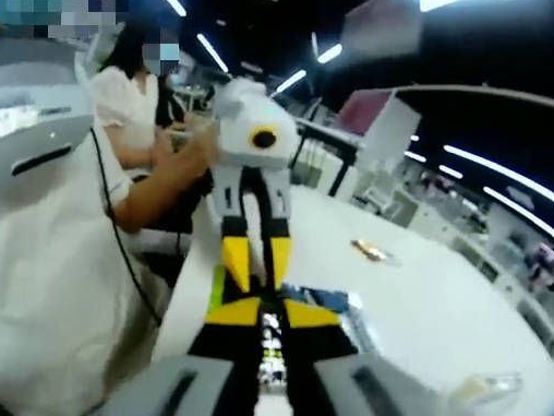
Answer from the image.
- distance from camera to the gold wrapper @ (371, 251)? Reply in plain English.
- About 0.403 metres from the camera.
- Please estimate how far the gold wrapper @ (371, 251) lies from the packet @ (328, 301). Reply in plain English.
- Around 0.215 metres, point to point.
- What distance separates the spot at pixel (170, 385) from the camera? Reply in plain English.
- 0.044 metres.
